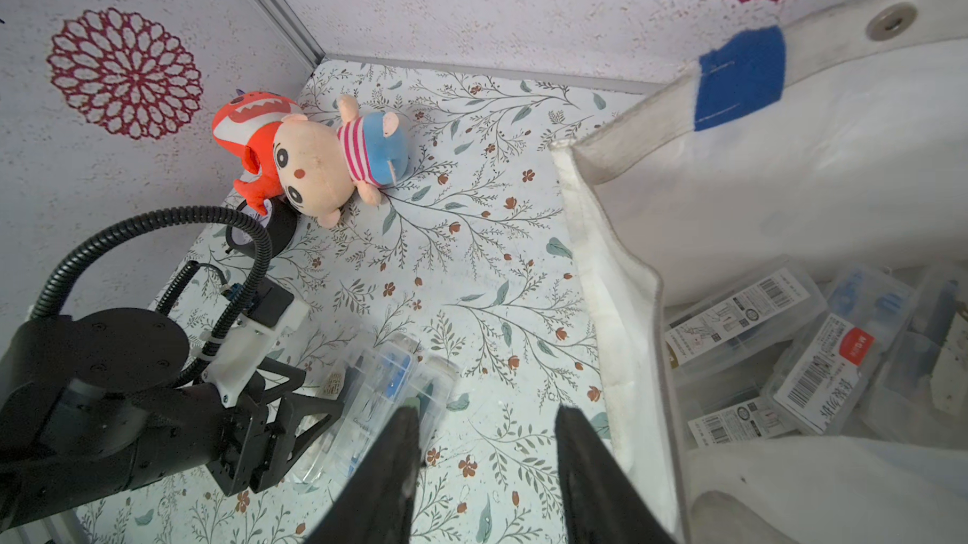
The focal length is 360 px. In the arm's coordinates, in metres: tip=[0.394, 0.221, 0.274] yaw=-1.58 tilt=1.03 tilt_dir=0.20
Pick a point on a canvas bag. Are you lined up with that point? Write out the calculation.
Canvas bag: at (863, 169)
Where the gripper would land, going straight down: (585, 445)
Gap right in the picture ≈ 0.196 m
Gap up in the picture ≈ 0.136 m
Picture right, in the arm's axes = (cos(yaw), sin(yaw)) = (cos(-1.58), sin(-1.58)) = (-0.009, -1.000)
Picture up, in the arm's axes = (-sin(yaw), cos(yaw)) = (1.000, -0.009)
Move = gap right × picture right + gap up × picture up = 0.196 × (-0.009, -1.000) + 0.136 × (1.000, -0.009) = (0.134, -0.197) m
Goal = tip + move = (0.394, 0.221) + (0.134, -0.197) = (0.528, 0.024) m
Distance to move = √(0.134² + (-0.197)²) = 0.238 m
Lined up (within 0.02 m)? 0.238 ≥ 0.02, so no
